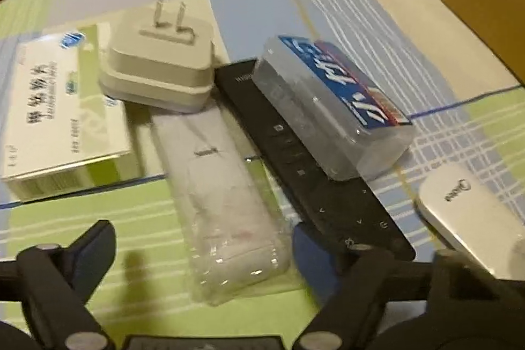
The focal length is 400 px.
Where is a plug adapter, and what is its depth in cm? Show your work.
Pixel: (160, 62)
Endpoints: (108, 41), (214, 64)
Span in the image = √((214 − 108)² + (64 − 41)²) = 108 px
Real span ≈ 5.9 cm
Distance = focal length × real span / span in the image = 400 × 5.9 / 108 = 21.9 cm
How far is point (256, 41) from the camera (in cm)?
27.9
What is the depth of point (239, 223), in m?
0.17
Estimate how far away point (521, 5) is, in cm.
21.3
